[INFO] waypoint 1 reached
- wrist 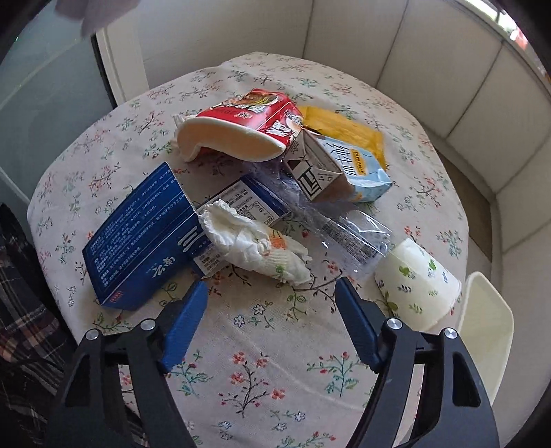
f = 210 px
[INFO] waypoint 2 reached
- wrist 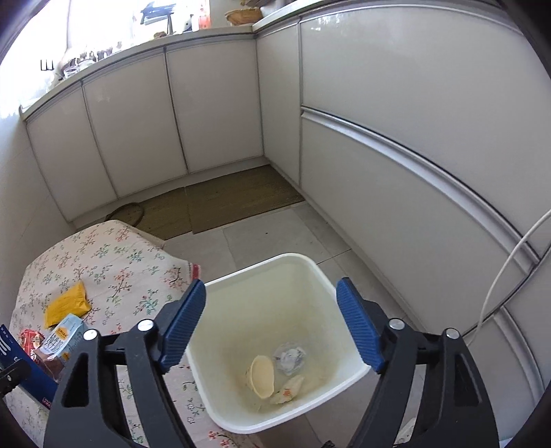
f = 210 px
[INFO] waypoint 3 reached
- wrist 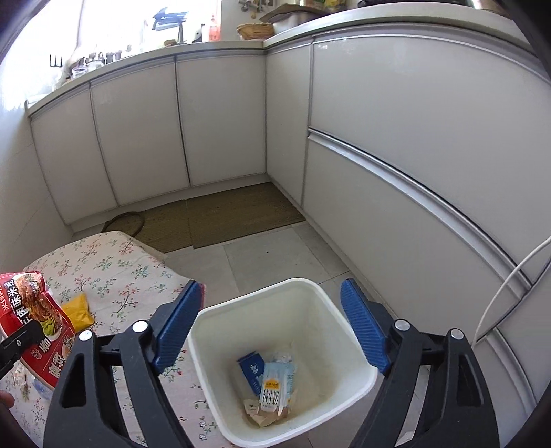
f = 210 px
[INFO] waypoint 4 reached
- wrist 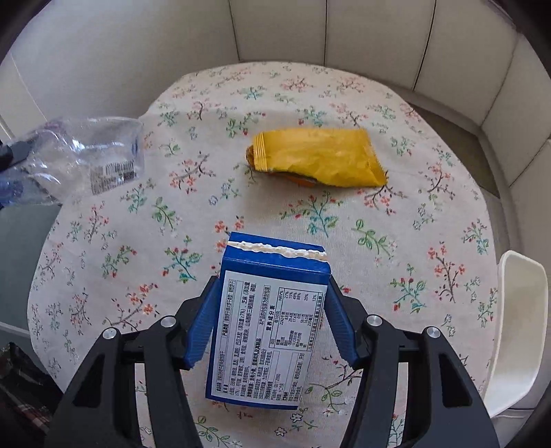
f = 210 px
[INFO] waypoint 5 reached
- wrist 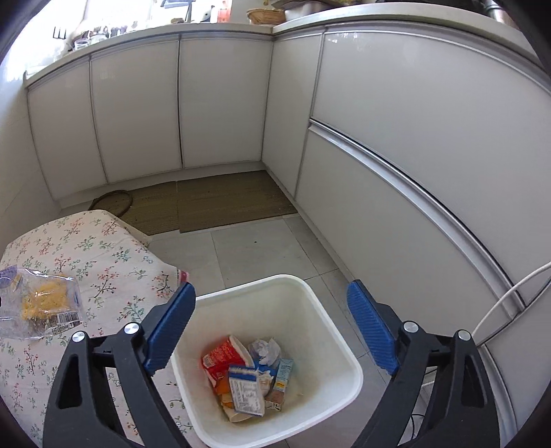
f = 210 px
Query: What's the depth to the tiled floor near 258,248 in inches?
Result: Maybe 28.6 inches.
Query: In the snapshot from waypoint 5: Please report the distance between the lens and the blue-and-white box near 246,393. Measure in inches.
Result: Around 12.0 inches.
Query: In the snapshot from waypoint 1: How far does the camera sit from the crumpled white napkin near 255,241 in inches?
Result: 5.6 inches from the camera.
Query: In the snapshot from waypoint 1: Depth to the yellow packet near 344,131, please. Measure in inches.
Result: The depth is 9.3 inches.
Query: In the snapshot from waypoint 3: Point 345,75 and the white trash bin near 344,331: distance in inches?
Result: About 21.7 inches apart.
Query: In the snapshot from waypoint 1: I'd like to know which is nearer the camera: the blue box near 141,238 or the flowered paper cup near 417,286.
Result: The blue box is closer to the camera.
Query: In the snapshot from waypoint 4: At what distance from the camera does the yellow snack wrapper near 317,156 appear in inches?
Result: It's roughly 7.2 inches from the lens.
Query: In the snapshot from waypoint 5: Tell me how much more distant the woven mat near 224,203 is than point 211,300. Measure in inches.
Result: 23.6 inches behind.
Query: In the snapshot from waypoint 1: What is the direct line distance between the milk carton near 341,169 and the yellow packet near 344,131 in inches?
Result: Approximately 5.7 inches.
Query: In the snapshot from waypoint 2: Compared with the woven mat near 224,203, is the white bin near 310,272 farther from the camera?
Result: No
